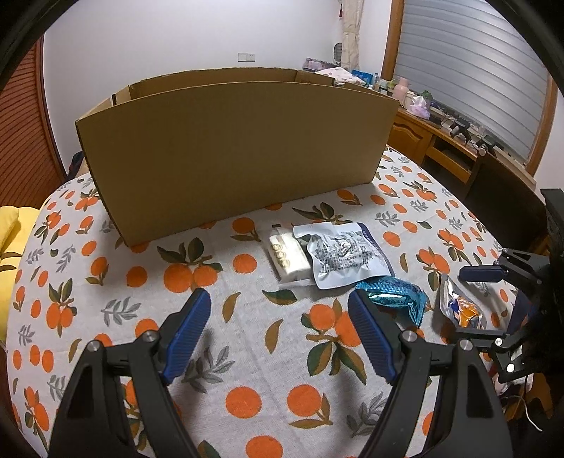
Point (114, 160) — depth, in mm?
106

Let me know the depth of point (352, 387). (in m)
0.106

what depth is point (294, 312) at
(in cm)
14.2

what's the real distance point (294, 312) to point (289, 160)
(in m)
0.126

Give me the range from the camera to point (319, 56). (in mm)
1717

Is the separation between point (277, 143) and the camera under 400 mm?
Yes

